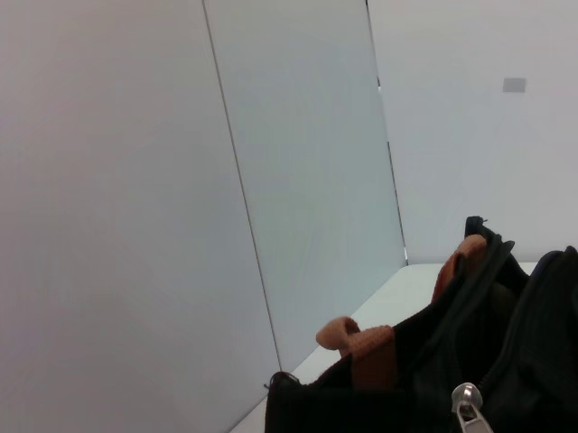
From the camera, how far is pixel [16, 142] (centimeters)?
39.3 centimeters.
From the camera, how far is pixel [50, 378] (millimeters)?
410 millimeters.
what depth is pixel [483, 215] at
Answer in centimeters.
87.6 centimeters.
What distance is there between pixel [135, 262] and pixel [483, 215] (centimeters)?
59.9 centimeters.
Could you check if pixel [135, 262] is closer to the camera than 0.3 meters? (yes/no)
No.
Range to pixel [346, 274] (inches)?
31.2 inches.
